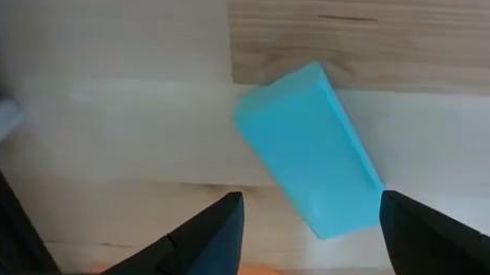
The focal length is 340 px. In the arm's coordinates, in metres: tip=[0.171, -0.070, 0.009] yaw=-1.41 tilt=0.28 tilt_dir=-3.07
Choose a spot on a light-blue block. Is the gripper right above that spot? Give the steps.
Light-blue block: at (308, 178)
Going straight down, the gripper lands at: (309, 182)
Offset right in the picture ≈ -0.001 m
Offset up in the picture ≈ 0.002 m
Picture right, in the arm's axes = (cos(yaw), sin(yaw)) = (cos(-1.41), sin(-1.41)) = (0.160, -0.987)
Picture up, in the arm's axes = (-sin(yaw), cos(yaw)) = (0.987, 0.160)
Move = offset right × picture right + offset up × picture up = -0.001 × (0.160, -0.987) + 0.002 × (0.987, 0.160) = (0.002, 0.001) m
New position = tip + move = (0.171, -0.070) + (0.002, 0.001) = (0.173, -0.069) m
Distance to move = √(0.002² + 0.001²) = 0.002 m
Lined up (within 0.02 m)? 0.002 < 0.02, so yes
